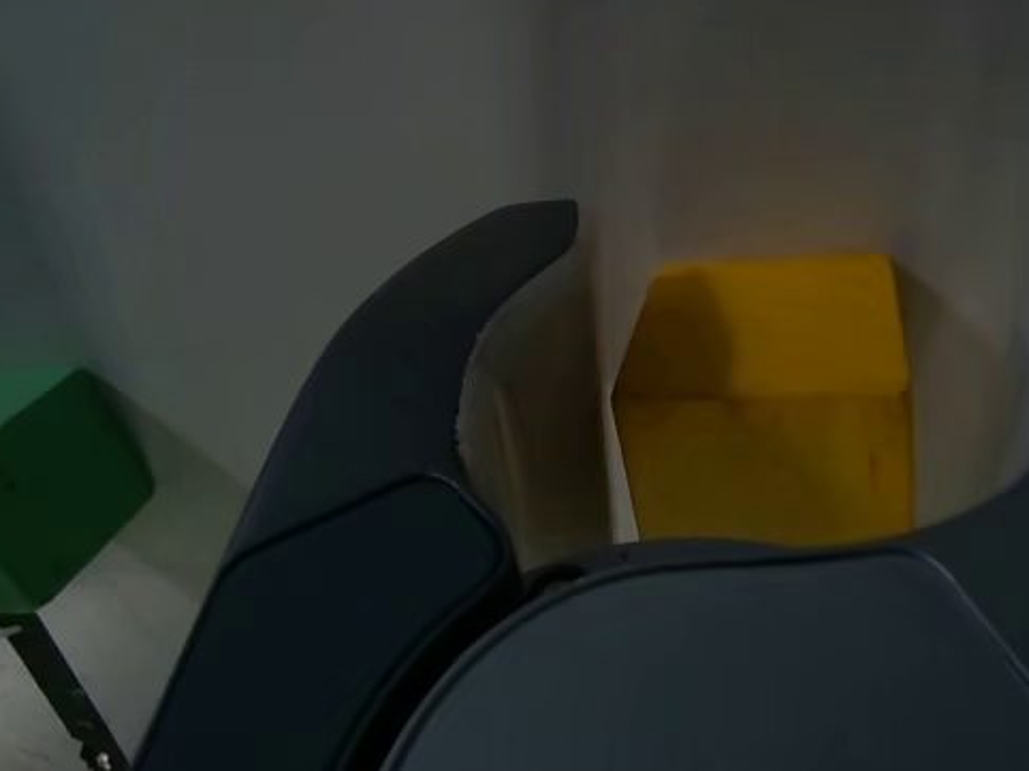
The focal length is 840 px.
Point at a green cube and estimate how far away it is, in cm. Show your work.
Pixel: (28, 470)
Edge pixels: (33, 368), (33, 609)
Size in the image = 609 − 368 = 241 px
Real size ≈ 5.5 cm
Distance = focal length × real size / size in the image = 840 × 5.5 / 241 = 19.2 cm
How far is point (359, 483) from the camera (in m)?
0.077
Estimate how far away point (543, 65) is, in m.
0.134
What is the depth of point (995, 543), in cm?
6.2
